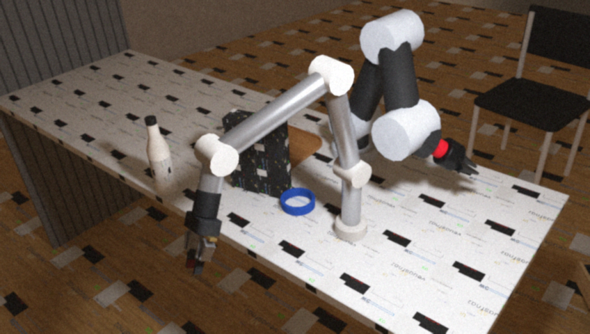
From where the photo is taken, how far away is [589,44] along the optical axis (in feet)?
7.808

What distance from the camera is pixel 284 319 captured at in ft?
6.630

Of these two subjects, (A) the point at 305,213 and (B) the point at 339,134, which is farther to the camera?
(A) the point at 305,213

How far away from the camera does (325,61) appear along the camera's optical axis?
0.949 meters

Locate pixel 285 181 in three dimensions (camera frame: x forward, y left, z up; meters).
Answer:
(1.348, 0.025, -0.040)

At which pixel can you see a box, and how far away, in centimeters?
(261,159), 130.8 centimeters

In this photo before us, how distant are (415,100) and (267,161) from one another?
0.407 m

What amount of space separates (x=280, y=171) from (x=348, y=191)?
0.767 feet

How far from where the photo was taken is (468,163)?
4.019 feet

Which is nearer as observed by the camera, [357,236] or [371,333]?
[357,236]

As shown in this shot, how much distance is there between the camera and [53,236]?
2.413 meters

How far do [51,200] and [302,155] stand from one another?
56.44 inches

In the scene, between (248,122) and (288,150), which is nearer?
(248,122)

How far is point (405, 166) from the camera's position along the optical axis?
1.457 meters

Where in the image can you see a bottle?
(159, 158)

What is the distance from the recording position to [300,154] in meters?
1.533

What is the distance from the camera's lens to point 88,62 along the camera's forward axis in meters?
2.259

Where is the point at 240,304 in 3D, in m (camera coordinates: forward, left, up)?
(2.098, 0.230, -0.579)

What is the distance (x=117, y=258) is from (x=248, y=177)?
1.293m
